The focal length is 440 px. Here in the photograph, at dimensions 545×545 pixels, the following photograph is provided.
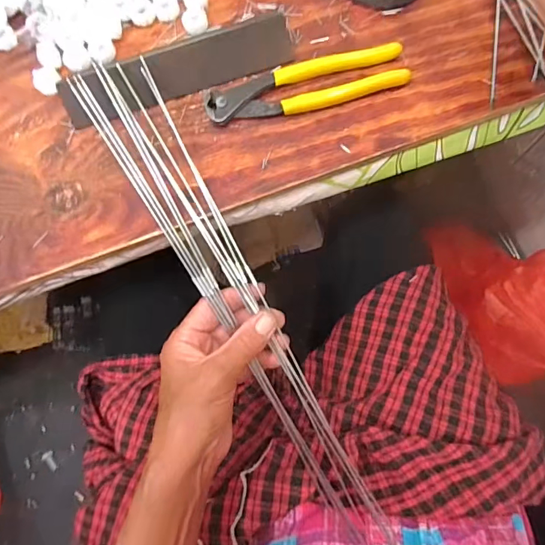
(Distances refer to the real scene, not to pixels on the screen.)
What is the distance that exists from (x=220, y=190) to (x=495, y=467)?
0.33m

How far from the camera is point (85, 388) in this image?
0.47 meters

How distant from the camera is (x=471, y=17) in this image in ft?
1.18

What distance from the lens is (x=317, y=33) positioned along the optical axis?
1.205 ft

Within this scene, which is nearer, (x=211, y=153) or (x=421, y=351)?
(x=211, y=153)

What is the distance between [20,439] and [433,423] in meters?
1.00

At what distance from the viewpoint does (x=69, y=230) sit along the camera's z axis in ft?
1.16

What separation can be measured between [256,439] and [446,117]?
1.144 ft

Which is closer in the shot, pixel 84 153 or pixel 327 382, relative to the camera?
pixel 84 153

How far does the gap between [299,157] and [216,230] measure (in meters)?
0.09

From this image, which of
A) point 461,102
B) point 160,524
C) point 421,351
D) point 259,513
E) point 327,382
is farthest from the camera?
point 327,382

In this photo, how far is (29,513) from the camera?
1019mm

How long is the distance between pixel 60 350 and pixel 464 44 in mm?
983

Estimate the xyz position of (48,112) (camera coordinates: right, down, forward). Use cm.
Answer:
(-19.5, -14.0, 37.2)

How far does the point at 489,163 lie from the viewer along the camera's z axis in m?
1.02

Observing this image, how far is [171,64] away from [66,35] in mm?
107

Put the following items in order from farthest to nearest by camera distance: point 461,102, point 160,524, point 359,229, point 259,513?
point 359,229 > point 259,513 > point 461,102 > point 160,524

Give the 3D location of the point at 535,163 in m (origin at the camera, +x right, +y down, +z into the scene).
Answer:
(0.551, -0.230, 0.896)

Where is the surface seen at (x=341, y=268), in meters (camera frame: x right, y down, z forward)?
(0.174, -0.015, 1.106)

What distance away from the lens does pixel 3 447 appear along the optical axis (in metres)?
1.06

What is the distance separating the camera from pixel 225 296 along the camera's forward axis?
1.170ft

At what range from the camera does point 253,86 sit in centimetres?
35.4

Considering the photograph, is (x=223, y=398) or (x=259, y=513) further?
(x=259, y=513)
